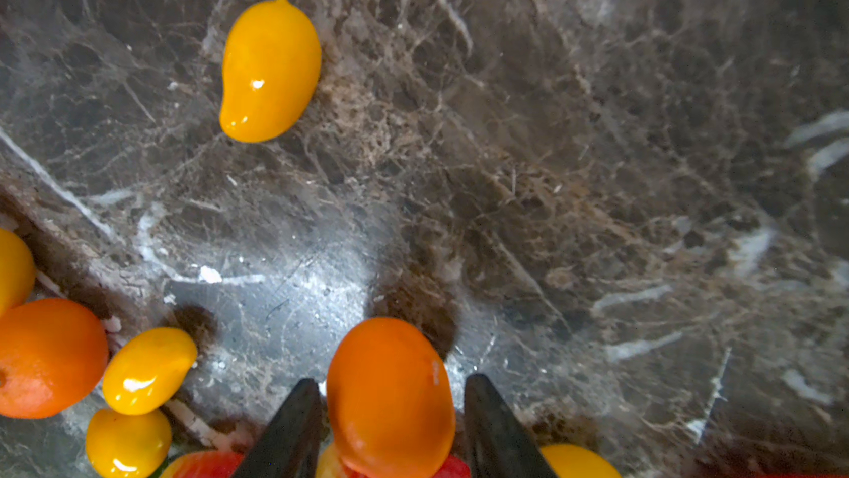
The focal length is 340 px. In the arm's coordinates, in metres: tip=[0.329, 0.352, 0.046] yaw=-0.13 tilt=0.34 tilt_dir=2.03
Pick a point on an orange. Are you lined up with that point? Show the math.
Orange: at (43, 348)
Where the gripper would land: (389, 395)
Gap right in the picture ≈ -0.136 m
Gap up in the picture ≈ -0.008 m, after correcting for the viewing angle (in raw pixels, the point is above the landing spot)
Picture right, in the arm's axes = (cos(yaw), sin(yaw)) = (cos(-0.13), sin(-0.13)) = (0.992, -0.130)
Picture up, in the arm's axes = (-sin(yaw), cos(yaw)) = (0.130, 0.992)
Move = gap right × picture right + gap up × picture up = -0.136 × (0.992, -0.130) + (-0.008) × (0.130, 0.992) = (-0.136, 0.010) m
Goal = tip + move = (0.329, 0.352) + (-0.136, 0.010) = (0.193, 0.362) m
Length of the move = √((-0.136)² + 0.010²) = 0.136 m
Lined up (within 0.02 m)? 0.136 ≥ 0.02, so no
